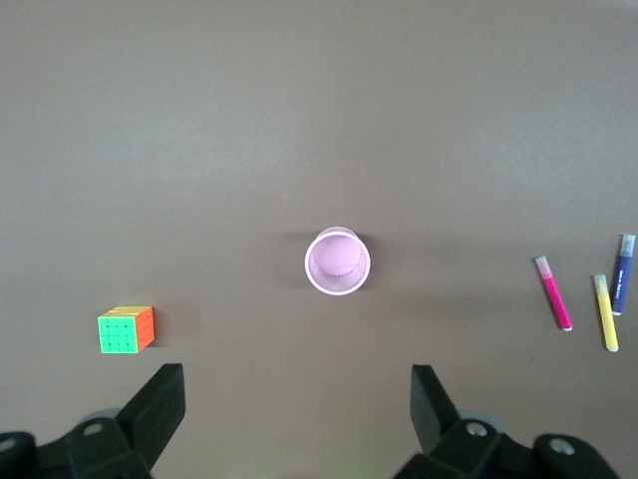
Along the approach direction, how far is the pale pink translucent plastic cup @ column 337, row 260 past the fingertips? Answer in a sentence.
Ignoring sideways offset, the pale pink translucent plastic cup @ column 337, row 260 is ahead of the fingertips along the tool axis by 44.6 centimeters.
In which lateral direction, left or right, does the pale pink translucent plastic cup @ column 337, row 260 sit relative to the gripper? Answer in a sentence.
Relative to the end effector, the pale pink translucent plastic cup @ column 337, row 260 falls on the right.
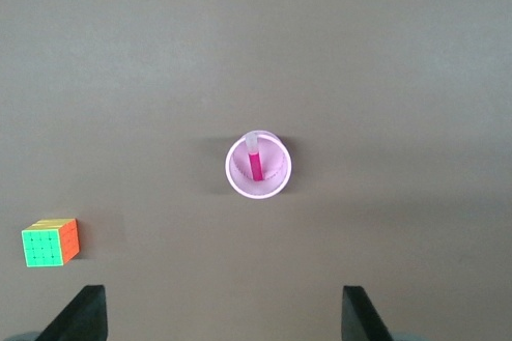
Along the approach direction, how far is the cup @ column 273, row 186 past the fingertips? Answer in a sentence.
Ignoring sideways offset, the cup @ column 273, row 186 is ahead of the fingertips along the tool axis by 41.5 centimeters.
In which lateral direction, left or right, does the cup @ column 273, row 186 sit relative to the gripper? Answer in a sentence.
Relative to the end effector, the cup @ column 273, row 186 falls on the right.
